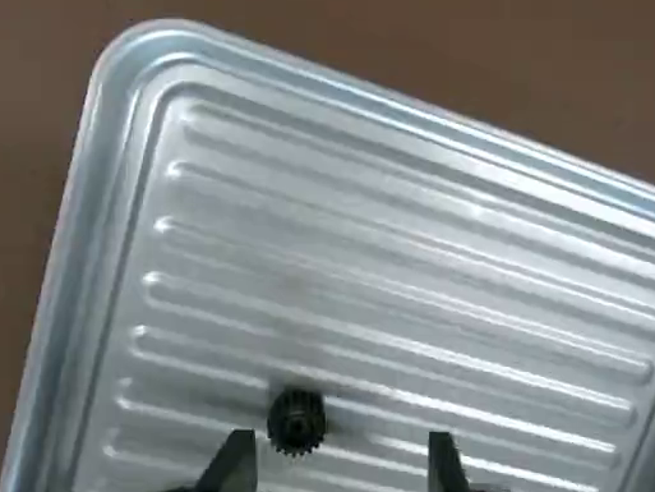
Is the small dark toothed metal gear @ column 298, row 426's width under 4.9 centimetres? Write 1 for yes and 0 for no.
1
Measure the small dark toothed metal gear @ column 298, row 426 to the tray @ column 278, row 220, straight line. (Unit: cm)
7.3 centimetres
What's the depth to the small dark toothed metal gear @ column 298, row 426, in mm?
176 millimetres
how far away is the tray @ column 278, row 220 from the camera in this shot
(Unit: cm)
17.6 centimetres
